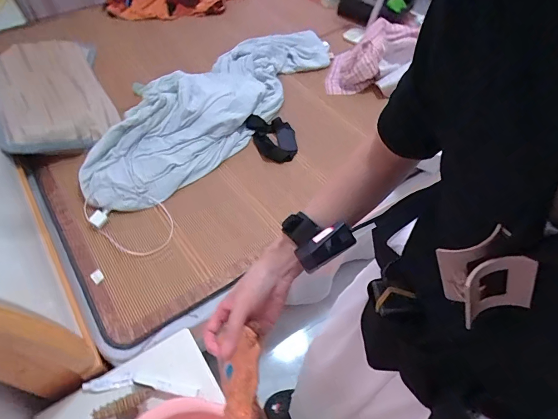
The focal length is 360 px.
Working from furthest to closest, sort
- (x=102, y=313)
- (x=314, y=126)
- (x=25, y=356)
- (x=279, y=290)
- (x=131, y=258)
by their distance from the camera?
(x=314, y=126) > (x=131, y=258) > (x=102, y=313) > (x=25, y=356) > (x=279, y=290)

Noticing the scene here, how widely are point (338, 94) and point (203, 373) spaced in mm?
1155

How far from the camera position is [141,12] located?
2.233 m

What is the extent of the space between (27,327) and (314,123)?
45.38 inches

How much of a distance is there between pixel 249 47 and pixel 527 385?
62.50 inches

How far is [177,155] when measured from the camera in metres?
1.220

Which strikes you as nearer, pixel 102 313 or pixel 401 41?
pixel 102 313

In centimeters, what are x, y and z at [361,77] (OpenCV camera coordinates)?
(32.9, -53.3, 149.8)

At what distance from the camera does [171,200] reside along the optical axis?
3.867 feet

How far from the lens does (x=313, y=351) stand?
0.722 metres

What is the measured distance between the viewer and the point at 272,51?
5.394 feet

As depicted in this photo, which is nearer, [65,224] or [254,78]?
[65,224]

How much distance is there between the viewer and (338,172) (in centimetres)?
46.4

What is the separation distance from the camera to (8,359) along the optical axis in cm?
60.1

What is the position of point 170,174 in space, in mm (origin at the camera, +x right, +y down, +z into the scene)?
(-362, -116, 1183)

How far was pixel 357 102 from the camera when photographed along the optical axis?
152.7 centimetres

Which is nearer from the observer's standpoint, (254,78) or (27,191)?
(27,191)

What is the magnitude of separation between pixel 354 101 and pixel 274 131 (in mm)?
392

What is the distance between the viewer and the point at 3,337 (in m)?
0.559

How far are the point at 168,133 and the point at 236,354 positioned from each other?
1.021m

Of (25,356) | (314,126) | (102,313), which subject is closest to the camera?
(25,356)

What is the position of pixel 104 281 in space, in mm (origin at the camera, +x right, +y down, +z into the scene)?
(-492, 202, 988)

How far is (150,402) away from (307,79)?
1.312 m
